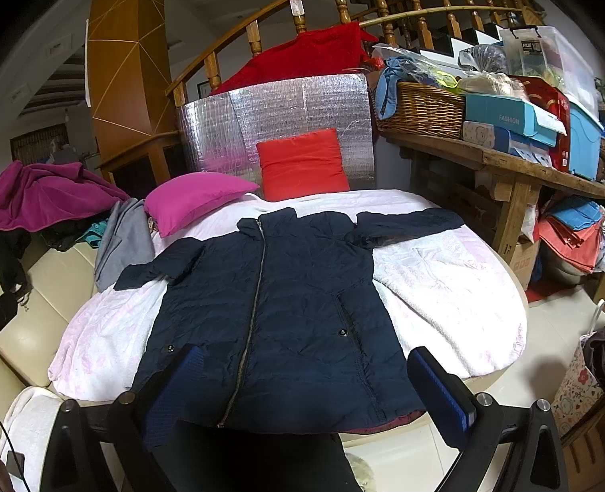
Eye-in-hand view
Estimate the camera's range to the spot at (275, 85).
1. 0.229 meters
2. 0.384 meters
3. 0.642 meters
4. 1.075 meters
4.

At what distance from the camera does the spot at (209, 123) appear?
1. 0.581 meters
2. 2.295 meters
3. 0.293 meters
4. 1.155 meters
4.

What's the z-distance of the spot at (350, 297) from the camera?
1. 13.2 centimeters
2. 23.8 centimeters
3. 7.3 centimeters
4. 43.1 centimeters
4.

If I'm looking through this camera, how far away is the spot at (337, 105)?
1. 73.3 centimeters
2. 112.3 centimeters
2.

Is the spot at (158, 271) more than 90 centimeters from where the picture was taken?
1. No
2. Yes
1.

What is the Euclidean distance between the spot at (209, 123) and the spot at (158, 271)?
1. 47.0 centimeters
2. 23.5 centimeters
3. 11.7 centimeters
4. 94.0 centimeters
4.

